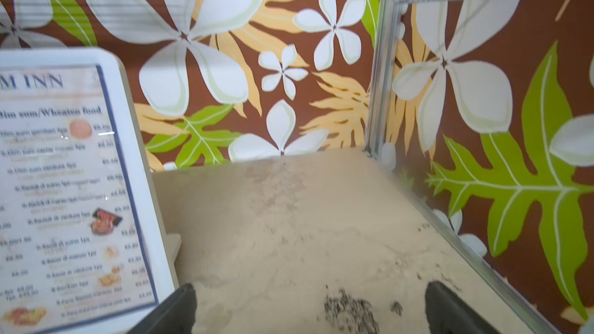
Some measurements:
Q1. how much left or right till im lined up with the menu at (66, 269)
Give it in mm.
A1. 201 millimetres to the left.

